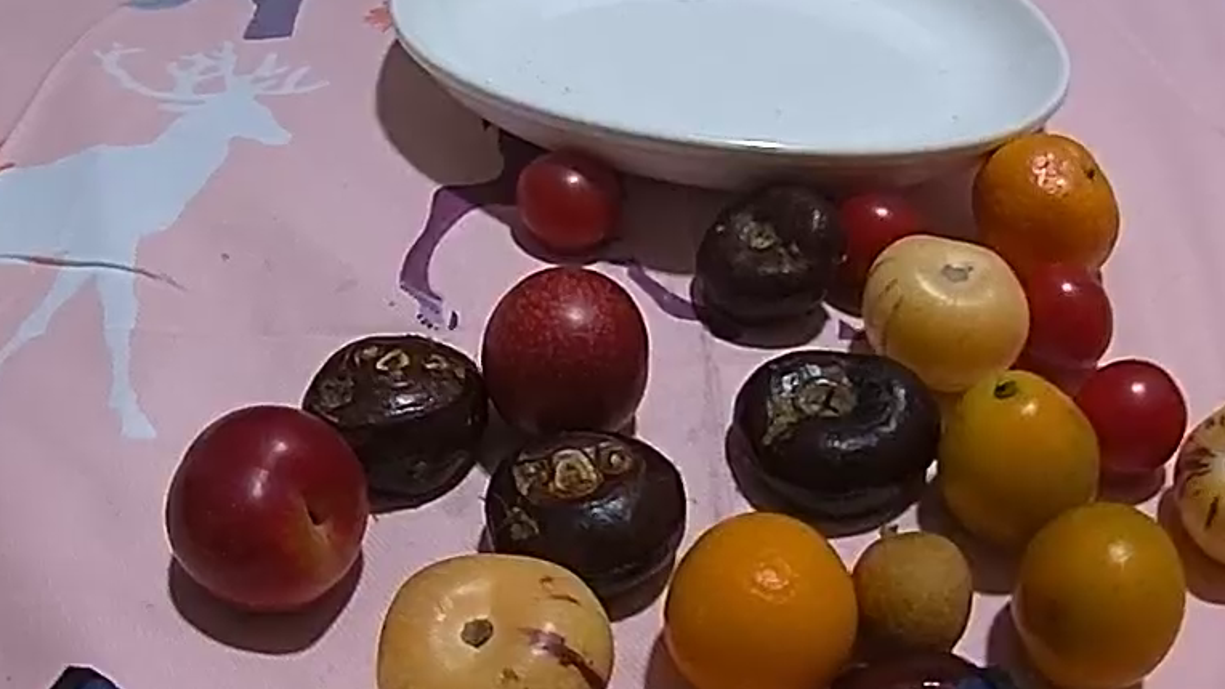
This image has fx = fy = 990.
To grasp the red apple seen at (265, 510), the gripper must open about 3.9 centimetres.
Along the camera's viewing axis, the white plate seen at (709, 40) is 37.0 centimetres out.
